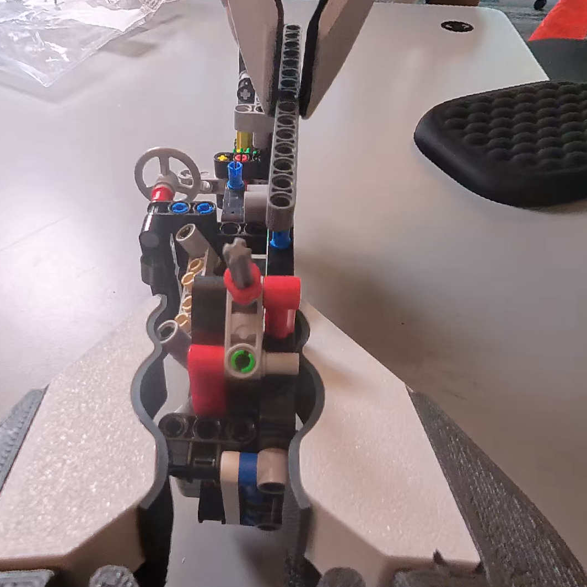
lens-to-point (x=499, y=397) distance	218mm
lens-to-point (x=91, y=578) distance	55mm
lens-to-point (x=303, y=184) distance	327mm
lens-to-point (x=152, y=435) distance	77mm
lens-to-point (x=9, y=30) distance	426mm
